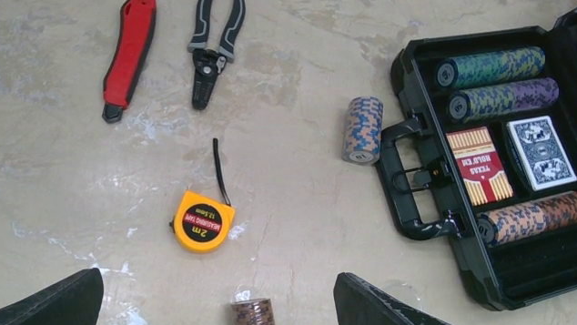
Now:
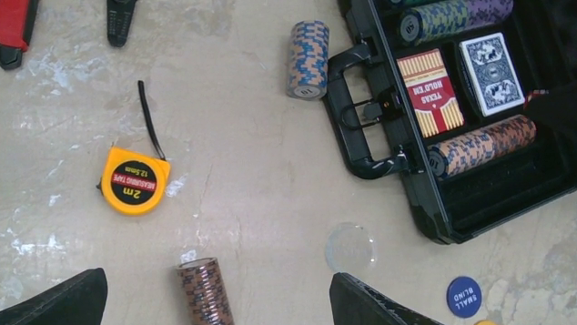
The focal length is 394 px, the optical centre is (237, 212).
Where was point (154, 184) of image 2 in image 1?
[219, 225]
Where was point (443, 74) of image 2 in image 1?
[491, 149]
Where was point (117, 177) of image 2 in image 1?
[188, 216]
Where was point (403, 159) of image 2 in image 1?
[452, 224]
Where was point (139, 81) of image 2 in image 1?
[214, 138]
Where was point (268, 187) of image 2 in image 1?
[321, 239]
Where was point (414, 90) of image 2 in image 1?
[463, 162]
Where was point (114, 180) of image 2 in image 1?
[185, 219]
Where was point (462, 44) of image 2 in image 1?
[510, 124]
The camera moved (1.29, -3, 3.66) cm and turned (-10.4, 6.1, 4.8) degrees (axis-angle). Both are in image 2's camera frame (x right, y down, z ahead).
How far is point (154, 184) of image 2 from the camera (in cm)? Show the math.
Match in image 1: (219, 225)
Lens distortion: small
Without the rotation = (219, 225) rotated by (10.4, -6.1, -4.8) degrees = (174, 156)
Disparity in y = 156 - 184 = -28 px
Pixels from centre = 156 - 212 = -56 px
Depth = (focal length * move down - pixels from centre * move ahead) / disparity = (394 * (-3) - (-56) * 3.66) / (-28) = (-1182 - (-204.96)) / (-28) = -977.04 / (-28) = 34.9 cm
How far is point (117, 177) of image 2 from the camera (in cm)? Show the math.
Match in image 1: (188, 216)
Lens distortion: small
Without the rotation = (188, 216) rotated by (10.4, -6.1, -4.8) degrees = (141, 149)
Disparity in y = 149 - 177 = -28 px
Pixels from centre = 149 - 212 = -63 px
Depth = (focal length * move down - pixels from centre * move ahead) / disparity = (394 * (-3) - (-63) * 3.66) / (-28) = (-1182 - (-230.58)) / (-28) = -951.42 / (-28) = 34.0 cm
